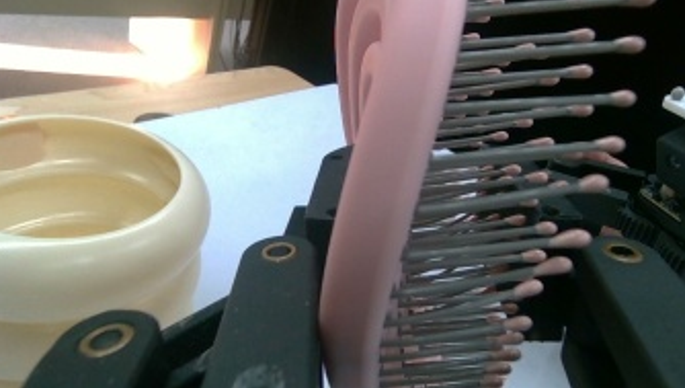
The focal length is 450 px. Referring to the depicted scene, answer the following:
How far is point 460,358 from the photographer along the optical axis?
0.269 feet

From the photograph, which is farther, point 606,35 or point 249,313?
point 606,35

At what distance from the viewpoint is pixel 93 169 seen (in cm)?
22.0

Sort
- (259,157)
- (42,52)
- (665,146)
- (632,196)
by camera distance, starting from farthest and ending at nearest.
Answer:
1. (42,52)
2. (259,157)
3. (632,196)
4. (665,146)

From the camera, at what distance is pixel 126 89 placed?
0.473 metres

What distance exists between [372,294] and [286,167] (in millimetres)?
352

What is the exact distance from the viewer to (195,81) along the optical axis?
1.741 feet

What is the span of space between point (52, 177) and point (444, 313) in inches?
8.18

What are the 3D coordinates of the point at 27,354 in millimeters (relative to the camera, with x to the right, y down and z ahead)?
(-110, 56, 167)

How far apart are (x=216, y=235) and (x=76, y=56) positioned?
1557 millimetres

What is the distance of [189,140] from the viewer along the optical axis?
1.307 ft

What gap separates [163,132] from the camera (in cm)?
39.6

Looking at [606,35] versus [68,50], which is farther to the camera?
[68,50]

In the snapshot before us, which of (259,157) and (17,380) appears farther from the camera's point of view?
(259,157)

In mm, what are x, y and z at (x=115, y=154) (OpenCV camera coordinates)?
(-106, -19, 217)

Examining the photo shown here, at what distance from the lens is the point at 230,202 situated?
34.9 cm

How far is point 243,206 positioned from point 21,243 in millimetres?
203

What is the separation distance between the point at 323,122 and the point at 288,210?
0.538 ft

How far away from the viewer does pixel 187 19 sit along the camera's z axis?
1.656m

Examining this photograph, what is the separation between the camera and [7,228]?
0.212 m

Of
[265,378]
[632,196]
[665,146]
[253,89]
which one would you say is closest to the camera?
[265,378]

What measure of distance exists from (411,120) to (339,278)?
0.077ft

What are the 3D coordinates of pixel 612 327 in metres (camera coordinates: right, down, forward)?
(0.037, 0.018, 0.059)
